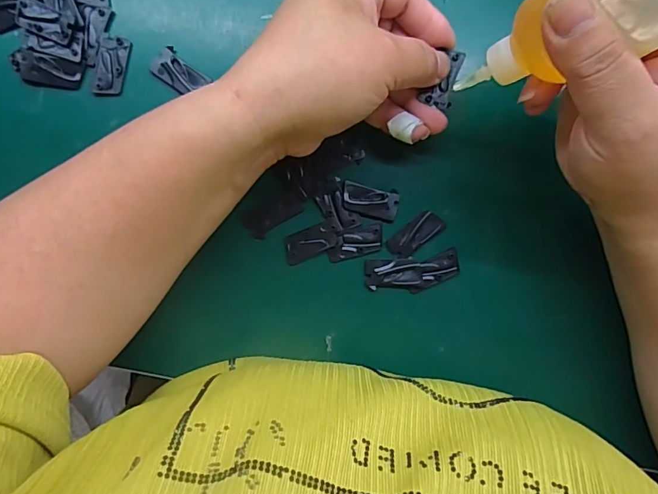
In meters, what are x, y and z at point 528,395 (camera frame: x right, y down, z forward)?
(0.121, 0.090, 0.292)

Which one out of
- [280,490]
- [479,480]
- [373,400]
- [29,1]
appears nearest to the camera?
[280,490]

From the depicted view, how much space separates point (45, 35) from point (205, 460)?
0.246 metres

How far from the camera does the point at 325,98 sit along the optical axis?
0.204 m

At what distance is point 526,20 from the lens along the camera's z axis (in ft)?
0.646

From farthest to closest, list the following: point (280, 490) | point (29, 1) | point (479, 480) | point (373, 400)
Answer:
point (29, 1)
point (373, 400)
point (479, 480)
point (280, 490)

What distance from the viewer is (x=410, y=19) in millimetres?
244

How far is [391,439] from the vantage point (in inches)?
7.95

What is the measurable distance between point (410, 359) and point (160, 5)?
0.258 meters

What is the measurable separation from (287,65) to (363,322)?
159mm

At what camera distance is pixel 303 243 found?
0.935 ft

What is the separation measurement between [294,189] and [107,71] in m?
0.129

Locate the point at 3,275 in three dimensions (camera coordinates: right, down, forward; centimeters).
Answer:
(-14.3, 1.3, 20.2)

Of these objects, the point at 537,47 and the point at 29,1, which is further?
the point at 29,1

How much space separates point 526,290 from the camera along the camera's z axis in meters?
0.288

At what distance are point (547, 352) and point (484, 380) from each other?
4.1 centimetres

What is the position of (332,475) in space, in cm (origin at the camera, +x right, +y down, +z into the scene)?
(0.1, 8.7, 18.0)

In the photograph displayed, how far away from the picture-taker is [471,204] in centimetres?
28.5

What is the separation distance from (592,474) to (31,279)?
0.822ft

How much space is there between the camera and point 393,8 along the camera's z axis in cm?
23.4

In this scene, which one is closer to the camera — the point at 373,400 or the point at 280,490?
the point at 280,490

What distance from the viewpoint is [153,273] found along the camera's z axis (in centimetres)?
24.0

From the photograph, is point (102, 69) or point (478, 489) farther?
point (102, 69)
